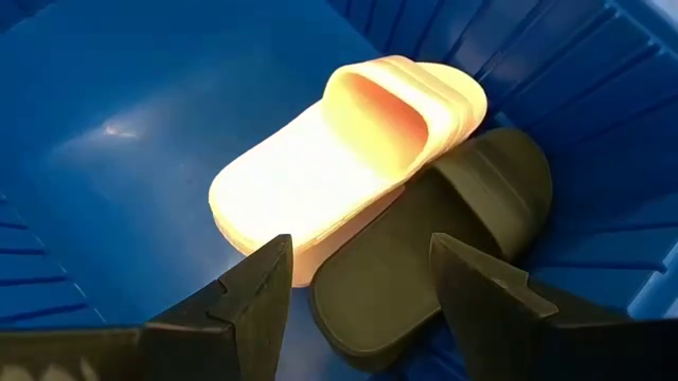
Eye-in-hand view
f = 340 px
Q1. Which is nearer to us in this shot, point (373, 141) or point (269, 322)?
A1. point (269, 322)

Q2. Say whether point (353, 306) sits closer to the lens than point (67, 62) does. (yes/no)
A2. Yes.

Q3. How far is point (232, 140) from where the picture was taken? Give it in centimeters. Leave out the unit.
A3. 36.4

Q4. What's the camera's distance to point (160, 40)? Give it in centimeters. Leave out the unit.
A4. 38.4

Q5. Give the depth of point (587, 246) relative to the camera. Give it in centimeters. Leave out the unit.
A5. 22.4

